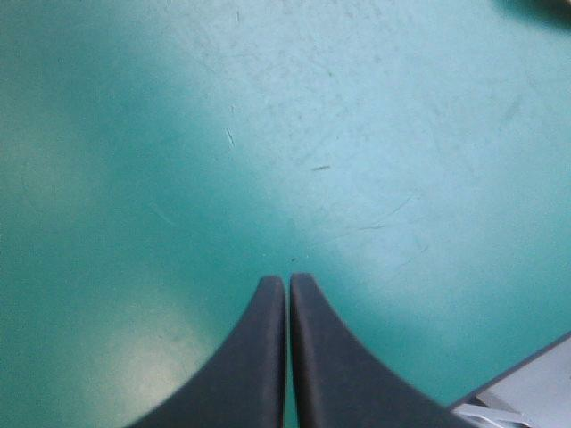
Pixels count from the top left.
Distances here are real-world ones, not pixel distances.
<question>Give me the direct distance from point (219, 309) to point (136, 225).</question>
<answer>around 0.066 m</answer>
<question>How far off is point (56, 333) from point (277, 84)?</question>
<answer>around 0.184 m</answer>
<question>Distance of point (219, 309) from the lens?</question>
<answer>around 0.237 m</answer>
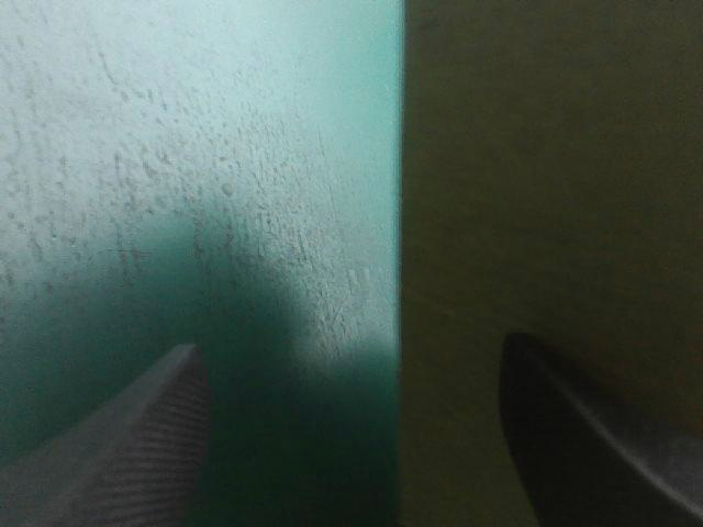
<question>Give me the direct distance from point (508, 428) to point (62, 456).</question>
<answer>around 0.083 m</answer>
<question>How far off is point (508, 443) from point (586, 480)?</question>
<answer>around 0.034 m</answer>
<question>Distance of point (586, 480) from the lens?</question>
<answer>around 0.082 m</answer>
